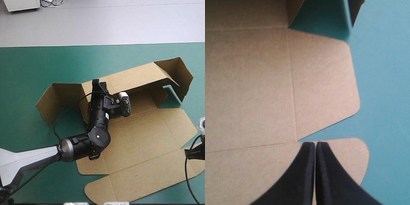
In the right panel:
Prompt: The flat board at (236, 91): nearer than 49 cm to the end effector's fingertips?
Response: yes

